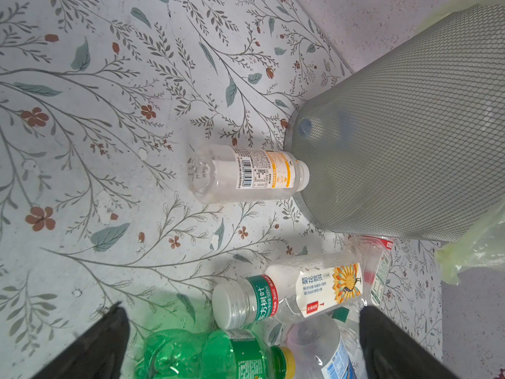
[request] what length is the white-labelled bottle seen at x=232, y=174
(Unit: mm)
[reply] 150 mm.
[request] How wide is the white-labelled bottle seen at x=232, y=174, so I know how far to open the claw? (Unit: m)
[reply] 0.052 m.
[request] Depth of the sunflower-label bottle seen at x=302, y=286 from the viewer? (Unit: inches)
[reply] 10.5 in.
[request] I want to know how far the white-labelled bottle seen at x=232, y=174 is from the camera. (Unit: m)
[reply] 0.235 m.
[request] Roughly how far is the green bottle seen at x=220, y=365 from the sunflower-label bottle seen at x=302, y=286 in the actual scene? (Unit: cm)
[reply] 10.9 cm.
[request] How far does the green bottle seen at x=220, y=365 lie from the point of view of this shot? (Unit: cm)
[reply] 20.5 cm.
